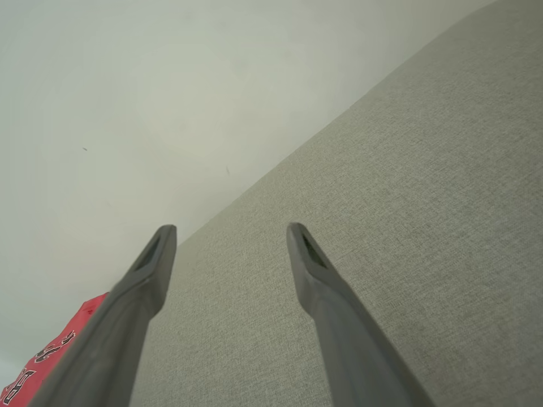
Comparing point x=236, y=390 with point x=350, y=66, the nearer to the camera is point x=236, y=390.
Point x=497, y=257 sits 0.17 metres from the camera.
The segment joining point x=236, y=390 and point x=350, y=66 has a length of 0.56 metres.
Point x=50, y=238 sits 0.66 metres from the camera.
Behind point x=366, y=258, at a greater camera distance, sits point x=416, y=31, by 0.32 metres.
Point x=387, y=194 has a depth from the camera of 0.25 metres.
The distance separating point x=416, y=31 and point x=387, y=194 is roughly 0.44 metres.
